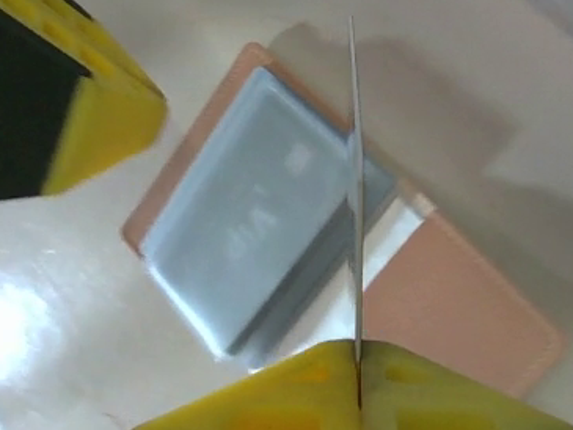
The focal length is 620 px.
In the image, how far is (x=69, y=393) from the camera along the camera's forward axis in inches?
12.14

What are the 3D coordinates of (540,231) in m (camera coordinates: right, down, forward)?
(0.080, 0.005, 0.189)

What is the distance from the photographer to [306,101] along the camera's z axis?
227 mm

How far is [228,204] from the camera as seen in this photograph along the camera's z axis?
23.8 centimetres

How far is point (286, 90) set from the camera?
226 millimetres

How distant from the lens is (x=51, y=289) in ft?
1.029

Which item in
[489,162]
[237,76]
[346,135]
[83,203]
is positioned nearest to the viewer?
[489,162]

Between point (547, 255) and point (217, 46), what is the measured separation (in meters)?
0.153

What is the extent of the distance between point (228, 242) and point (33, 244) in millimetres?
131

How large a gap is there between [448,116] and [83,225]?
0.181 meters

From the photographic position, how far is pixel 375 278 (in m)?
0.209

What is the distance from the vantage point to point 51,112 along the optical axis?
15.3cm

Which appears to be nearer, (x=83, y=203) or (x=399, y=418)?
(x=399, y=418)

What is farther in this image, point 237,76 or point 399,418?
point 237,76

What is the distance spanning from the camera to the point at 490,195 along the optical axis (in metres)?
0.197

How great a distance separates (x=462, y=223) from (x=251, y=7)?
121mm

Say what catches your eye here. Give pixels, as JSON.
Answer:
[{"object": "credit card", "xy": [354, 170]}]

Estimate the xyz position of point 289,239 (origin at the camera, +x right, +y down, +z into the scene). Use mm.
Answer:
(2, 8, 223)
